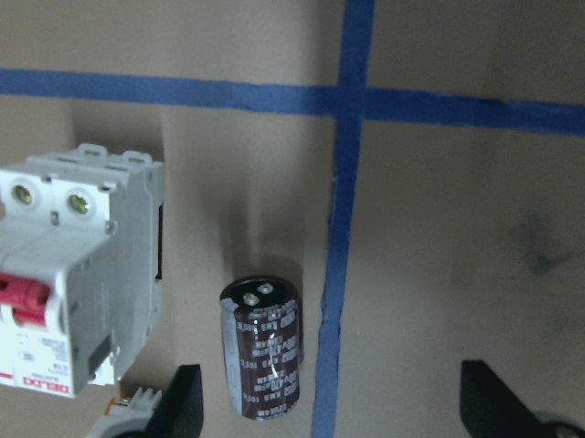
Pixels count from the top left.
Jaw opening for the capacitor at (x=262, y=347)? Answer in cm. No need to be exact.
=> 3
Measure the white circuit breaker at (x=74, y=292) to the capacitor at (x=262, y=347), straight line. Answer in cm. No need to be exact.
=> 7
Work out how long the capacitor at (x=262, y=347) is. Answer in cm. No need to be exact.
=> 6
